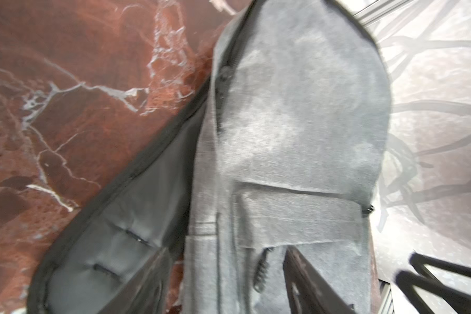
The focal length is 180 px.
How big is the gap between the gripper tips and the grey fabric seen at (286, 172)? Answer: About 11.6 centimeters.
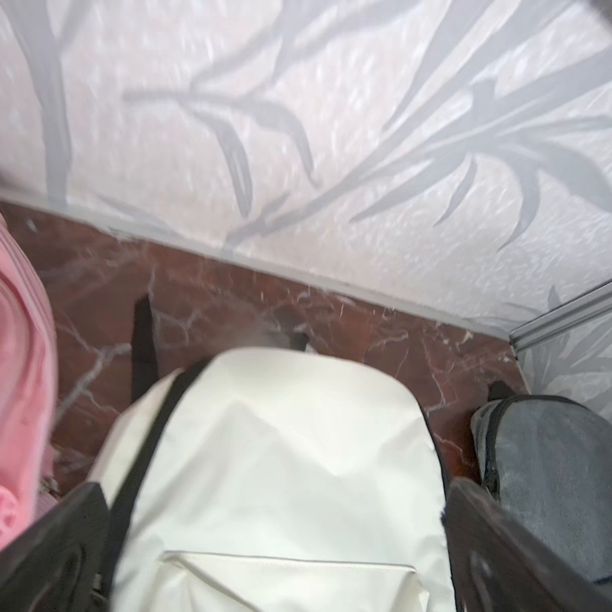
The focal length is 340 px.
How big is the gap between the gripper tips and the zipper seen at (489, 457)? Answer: About 44.0 centimeters.
